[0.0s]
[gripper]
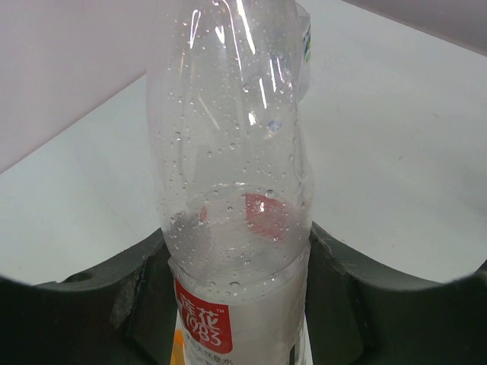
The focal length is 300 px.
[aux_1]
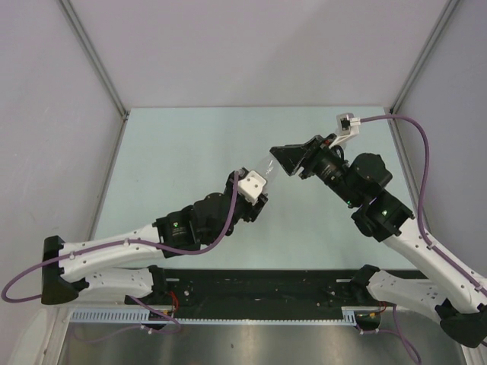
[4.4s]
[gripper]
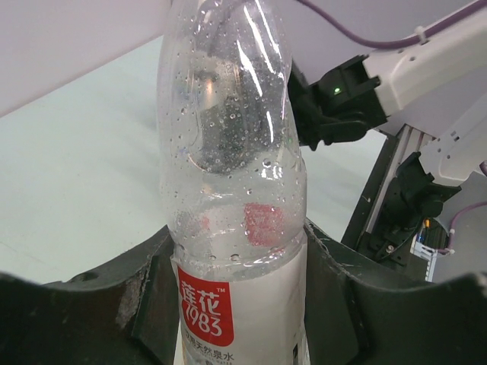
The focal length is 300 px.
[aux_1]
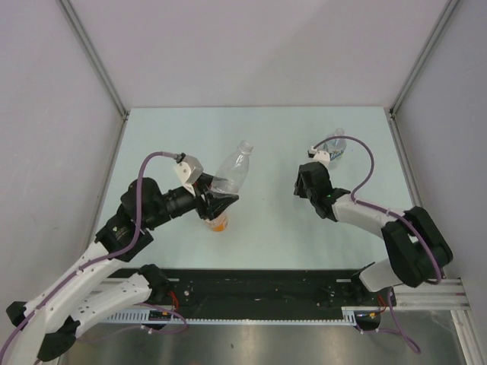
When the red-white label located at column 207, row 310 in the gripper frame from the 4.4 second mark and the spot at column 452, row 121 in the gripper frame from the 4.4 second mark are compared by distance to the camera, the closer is the red-white label located at column 207, row 310 in the gripper frame from the 4.4 second mark.
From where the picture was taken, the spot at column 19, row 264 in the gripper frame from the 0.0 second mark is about 51 cm away.
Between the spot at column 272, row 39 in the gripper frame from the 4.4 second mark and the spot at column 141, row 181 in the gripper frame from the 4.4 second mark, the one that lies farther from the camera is the spot at column 141, row 181 in the gripper frame from the 4.4 second mark.
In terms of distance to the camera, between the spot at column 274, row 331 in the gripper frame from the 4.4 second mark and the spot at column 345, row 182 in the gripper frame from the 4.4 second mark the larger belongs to the spot at column 345, row 182 in the gripper frame from the 4.4 second mark.
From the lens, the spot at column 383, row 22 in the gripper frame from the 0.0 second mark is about 62 cm away.
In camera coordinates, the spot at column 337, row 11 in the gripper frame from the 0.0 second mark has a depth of 67 cm.
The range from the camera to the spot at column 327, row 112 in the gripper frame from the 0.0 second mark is 53 cm.
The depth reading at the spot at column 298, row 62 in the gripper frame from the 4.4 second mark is 81 cm.
